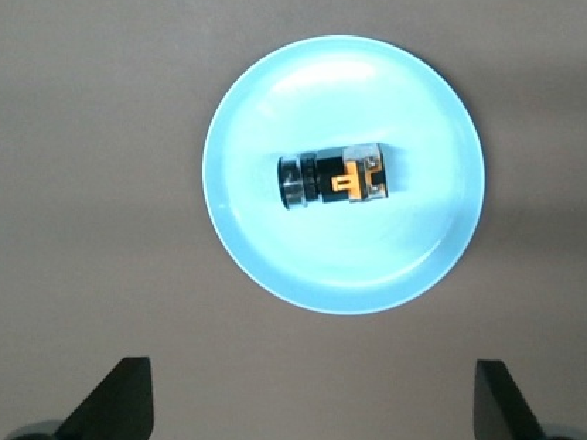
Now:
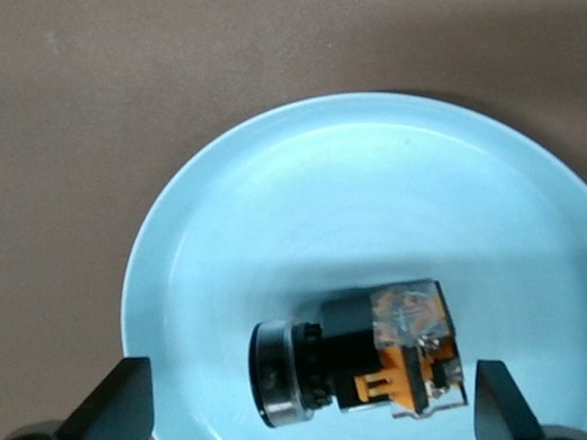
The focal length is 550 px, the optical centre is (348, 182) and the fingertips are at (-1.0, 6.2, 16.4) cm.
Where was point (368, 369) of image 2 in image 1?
[338, 174]
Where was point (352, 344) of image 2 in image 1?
[331, 162]
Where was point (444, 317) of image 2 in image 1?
[379, 154]
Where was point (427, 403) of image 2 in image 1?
[367, 195]
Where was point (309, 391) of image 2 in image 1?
[307, 186]
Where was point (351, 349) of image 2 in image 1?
[331, 164]
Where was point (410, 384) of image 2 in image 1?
[359, 182]
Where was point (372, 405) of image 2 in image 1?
[339, 196]
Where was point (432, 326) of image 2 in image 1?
[372, 154]
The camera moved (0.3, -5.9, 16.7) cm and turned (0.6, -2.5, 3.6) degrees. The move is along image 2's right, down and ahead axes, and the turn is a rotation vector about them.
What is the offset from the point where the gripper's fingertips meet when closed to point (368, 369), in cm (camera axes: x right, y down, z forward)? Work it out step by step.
Same point in image 1: (338, 174)
Lens distortion: small
Without the rotation = (338, 174) rotated by (-0.6, 2.5, -3.6) degrees = (362, 180)
Disparity in y = 180 - 369 = -189 px
Pixels from centre = 180 - 182 = -2 px
Depth = (focal length · move down - pixels from centre · move ahead) / disparity = (550 · (-5.9) - (-2) · 16.7) / (-189) = (-3245 - (-33.4)) / (-189) = -3211.6 / (-189) = 17.0 cm
Right of the camera = (x - centre x) · depth / focal length = (368 - 348) · 17.0 / 550 = 0.6 cm
Down from the camera = (y - centre y) · depth / focal length = (369 - 182) · 17.0 / 550 = 5.8 cm
Offset = (right, down, depth) - fingertips = (0.6, 5.8, 17.0) - (-1.0, 6.2, 16.4) = (1.6, -0.4, 0.6) cm
Is that point where the fingertips would close? maybe
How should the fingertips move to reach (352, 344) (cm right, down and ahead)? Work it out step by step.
Same point in image 1: (331, 162)
Lens distortion: small
Without the rotation = (331, 162) rotated by (-0.6, 2.5, -3.6) degrees = (354, 168)
Disparity in y = 168 - 344 = -176 px
Pixels from centre = 168 - 182 = -14 px
Depth = (focal length · move down - pixels from centre · move ahead) / disparity = (550 · (-5.9) - (-14) · 16.7) / (-176) = (-3245 - (-233.8)) / (-176) = -3011.2 / (-176) = 17.1 cm
Right of the camera = (x - centre x) · depth / focal length = (352 - 348) · 17.1 / 550 = 0.1 cm
Down from the camera = (y - centre y) · depth / focal length = (344 - 182) · 17.1 / 550 = 5.0 cm
Offset = (right, down, depth) - fingertips = (0.1, 5.0, 17.1) - (-1.0, 6.2, 16.4) = (1.1, -1.2, 0.7) cm
Is that point where the fingertips would close? maybe
